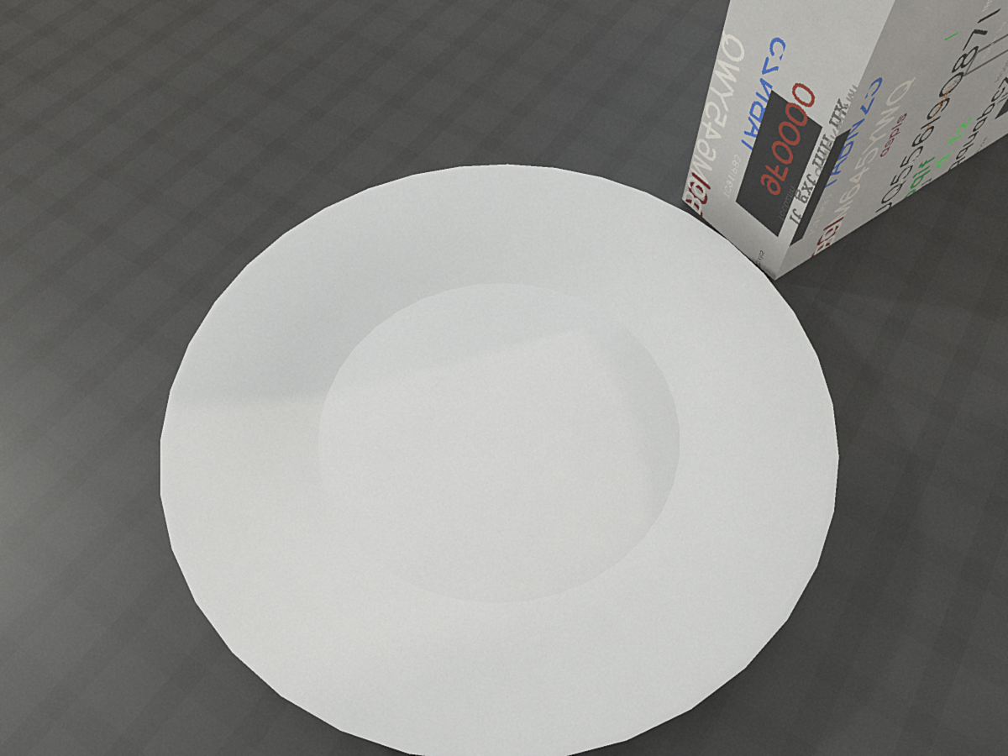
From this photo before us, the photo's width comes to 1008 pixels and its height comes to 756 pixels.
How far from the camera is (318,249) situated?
32.5 centimetres

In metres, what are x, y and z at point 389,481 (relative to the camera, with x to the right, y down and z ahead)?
(-0.041, 0.037, 0.285)

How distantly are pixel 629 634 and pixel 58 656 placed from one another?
0.185m

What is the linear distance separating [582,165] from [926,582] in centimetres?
22.6

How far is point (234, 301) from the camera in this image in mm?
307

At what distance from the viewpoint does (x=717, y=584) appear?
253mm

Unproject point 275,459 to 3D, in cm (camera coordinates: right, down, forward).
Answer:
(-8.2, 2.9, 28.5)

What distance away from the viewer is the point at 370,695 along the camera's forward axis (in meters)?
0.232

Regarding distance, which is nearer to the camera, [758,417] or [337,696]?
[337,696]

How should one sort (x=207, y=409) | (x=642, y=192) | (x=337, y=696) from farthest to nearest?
(x=642, y=192), (x=207, y=409), (x=337, y=696)

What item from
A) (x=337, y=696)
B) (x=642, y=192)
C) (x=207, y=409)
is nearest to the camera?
(x=337, y=696)

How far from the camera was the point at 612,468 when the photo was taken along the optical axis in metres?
0.287

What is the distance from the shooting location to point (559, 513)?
27.8 cm

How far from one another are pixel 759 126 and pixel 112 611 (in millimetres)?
287

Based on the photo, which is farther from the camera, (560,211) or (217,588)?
(560,211)

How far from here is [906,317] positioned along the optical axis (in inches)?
12.83

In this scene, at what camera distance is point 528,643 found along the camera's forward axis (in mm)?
250

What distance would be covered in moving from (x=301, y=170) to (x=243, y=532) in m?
0.187

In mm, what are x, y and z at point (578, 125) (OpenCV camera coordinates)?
(36, -124, 391)

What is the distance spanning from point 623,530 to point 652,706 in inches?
2.48

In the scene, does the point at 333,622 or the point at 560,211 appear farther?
the point at 560,211

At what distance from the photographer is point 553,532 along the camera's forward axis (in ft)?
0.901

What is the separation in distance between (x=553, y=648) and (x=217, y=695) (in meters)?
0.107
